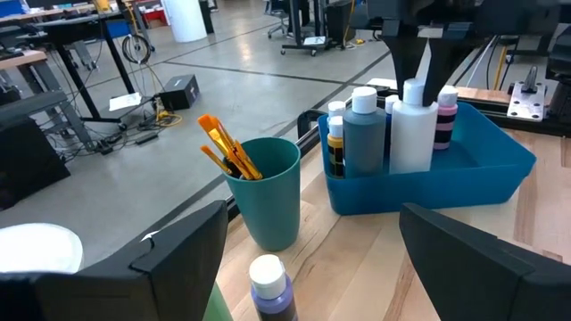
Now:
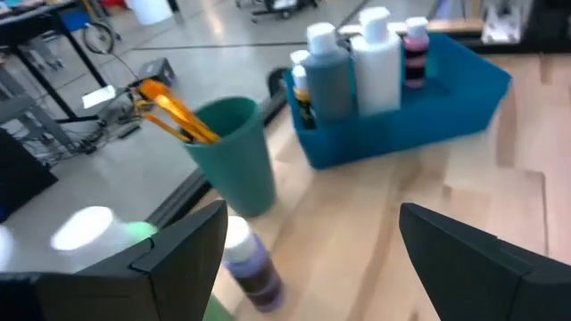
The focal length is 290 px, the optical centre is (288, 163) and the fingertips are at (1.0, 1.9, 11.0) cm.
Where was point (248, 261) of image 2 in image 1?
[276, 298]
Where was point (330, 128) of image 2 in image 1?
[359, 179]
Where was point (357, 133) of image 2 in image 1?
[384, 187]
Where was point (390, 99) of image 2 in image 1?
[421, 162]
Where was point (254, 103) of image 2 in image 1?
[296, 148]
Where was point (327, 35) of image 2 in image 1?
[370, 97]
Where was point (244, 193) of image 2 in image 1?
[270, 228]
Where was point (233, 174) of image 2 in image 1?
[264, 209]
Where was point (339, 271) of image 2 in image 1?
[355, 320]
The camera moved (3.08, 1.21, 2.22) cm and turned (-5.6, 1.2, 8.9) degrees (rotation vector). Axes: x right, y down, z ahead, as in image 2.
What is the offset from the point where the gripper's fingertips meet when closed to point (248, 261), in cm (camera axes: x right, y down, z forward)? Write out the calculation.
In image 1: (276, 298)
Lens distortion: small
Without the rotation = (276, 298) rotated by (5.6, -1.2, -8.9) degrees = (289, 266)
Parallax in x = 289 - 248 = 41 px
Pixels from centre = 289 - 288 = 1 px
Depth = (focal length * move right - pixels from centre * move ahead) / parallax = (290 * 3.08 - 1 * 2.22) / 41 = (893.2 - 2.22) / 41 = 890.98 / 41 = 21.7 cm
Right of the camera = (x - centre x) * depth / focal length = (248 - 288) * 21.7 / 290 = -3.0 cm
Down from the camera = (y - centre y) * depth / focal length = (261 - 163) * 21.7 / 290 = 7.3 cm
Offset = (right, down, depth) - fingertips = (-3.0, 7.3, 21.7) - (1.0, 1.9, 11.0) = (-4.0, 5.4, 10.7) cm
Would closing now pinch that exact spot? no
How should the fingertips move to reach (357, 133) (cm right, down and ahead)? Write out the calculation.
In image 1: (384, 187)
Lens distortion: small
Without the rotation = (384, 187) rotated by (5.6, -1.2, -8.9) degrees = (378, 144)
Parallax in x = 378 - 357 = 21 px
Pixels from centre = 378 - 288 = 90 px
Depth = (focal length * move right - pixels from centre * move ahead) / parallax = (290 * 3.08 - 90 * 2.22) / 21 = (893.2 - 199.8) / 21 = 693.4 / 21 = 33.0 cm
Right of the camera = (x - centre x) * depth / focal length = (357 - 288) * 33.0 / 290 = 7.9 cm
Down from the camera = (y - centre y) * depth / focal length = (133 - 163) * 33.0 / 290 = -3.4 cm
Offset = (right, down, depth) - fingertips = (7.9, -3.4, 33.0) - (1.0, 1.9, 11.0) = (6.9, -5.3, 22.0) cm
Would closing now pinch that exact spot? no
